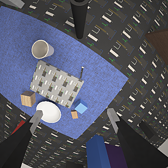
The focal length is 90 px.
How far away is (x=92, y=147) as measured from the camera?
55.97 inches

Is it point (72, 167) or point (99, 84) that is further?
point (72, 167)

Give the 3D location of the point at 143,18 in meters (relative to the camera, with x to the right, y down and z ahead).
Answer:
(0.995, -1.089, 1.022)

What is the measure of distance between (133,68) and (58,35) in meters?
1.27

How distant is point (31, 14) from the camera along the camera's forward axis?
0.95 m

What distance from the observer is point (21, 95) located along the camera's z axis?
0.37m

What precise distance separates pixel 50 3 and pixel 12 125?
2.55 metres

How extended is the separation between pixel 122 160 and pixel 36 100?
2156 mm

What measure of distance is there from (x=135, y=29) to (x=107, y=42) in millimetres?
543

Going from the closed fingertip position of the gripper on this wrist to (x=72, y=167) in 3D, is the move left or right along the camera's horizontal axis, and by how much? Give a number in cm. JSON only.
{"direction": "left", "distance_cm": 31.7}

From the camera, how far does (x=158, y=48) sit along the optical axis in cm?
108.2

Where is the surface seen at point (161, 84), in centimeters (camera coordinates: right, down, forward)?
(155.4, 1.3, 138.1)

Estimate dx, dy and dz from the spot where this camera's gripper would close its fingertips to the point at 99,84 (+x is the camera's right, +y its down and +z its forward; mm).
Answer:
(87, -36, 320)

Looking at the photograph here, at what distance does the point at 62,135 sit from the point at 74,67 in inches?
65.79

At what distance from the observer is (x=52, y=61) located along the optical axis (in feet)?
1.29

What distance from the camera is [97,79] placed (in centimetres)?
42.6

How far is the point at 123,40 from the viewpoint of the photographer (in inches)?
44.95

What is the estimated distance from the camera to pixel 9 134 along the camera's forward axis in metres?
1.64

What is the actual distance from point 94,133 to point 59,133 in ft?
2.24

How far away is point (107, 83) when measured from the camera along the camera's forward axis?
0.43 m

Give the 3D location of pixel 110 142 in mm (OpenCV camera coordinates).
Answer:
(614, 1353, 1745)
